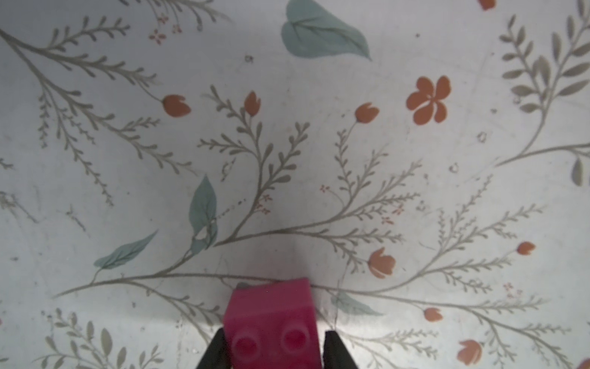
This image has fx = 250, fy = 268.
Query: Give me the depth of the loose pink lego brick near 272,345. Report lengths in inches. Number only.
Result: 3.2
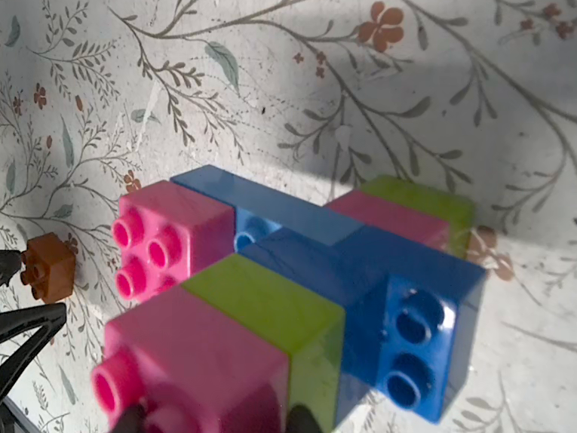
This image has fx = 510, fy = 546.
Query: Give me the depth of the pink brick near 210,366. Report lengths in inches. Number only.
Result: 3.6
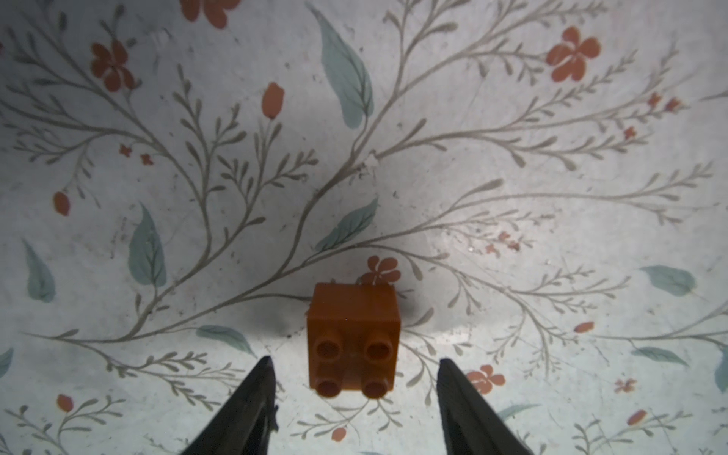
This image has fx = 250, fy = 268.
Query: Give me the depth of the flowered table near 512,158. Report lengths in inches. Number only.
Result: 3.4
